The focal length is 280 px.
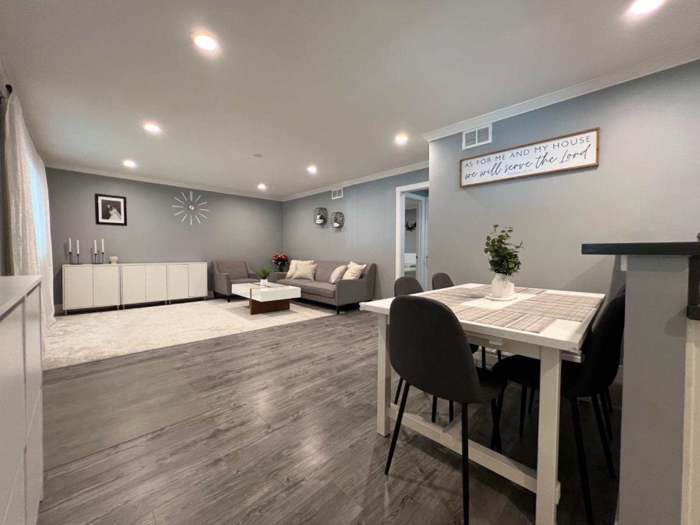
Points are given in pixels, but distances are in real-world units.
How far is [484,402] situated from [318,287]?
4123 millimetres

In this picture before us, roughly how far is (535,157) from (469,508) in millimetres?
2771

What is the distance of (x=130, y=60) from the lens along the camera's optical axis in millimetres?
2045

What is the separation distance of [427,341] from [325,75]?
85.9 inches

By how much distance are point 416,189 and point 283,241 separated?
4065 mm

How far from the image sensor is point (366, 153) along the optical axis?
13.4ft

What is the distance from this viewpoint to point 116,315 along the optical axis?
4.49 m

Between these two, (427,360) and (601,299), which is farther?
(601,299)

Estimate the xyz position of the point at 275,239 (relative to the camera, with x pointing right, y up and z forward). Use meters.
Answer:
(-1.96, 0.61, 7.34)

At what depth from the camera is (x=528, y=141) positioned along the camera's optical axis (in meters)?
2.67

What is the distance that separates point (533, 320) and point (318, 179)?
492 centimetres

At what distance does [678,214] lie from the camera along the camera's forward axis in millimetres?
2043

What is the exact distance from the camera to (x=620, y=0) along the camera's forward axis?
5.09ft

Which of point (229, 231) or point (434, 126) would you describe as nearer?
point (434, 126)

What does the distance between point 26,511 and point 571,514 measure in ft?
6.39

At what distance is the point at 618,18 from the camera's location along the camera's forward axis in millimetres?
1675

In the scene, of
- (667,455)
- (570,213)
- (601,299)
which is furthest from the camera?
(570,213)

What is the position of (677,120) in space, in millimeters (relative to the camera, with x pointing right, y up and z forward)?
(2371, 1028, 2027)

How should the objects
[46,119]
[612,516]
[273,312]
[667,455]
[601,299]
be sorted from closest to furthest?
[667,455], [612,516], [601,299], [46,119], [273,312]

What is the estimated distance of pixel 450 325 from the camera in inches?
41.5

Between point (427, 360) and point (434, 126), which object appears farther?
point (434, 126)

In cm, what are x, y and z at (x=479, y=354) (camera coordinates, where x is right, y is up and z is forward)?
(143, -101, 309)

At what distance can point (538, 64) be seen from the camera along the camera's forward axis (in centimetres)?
209
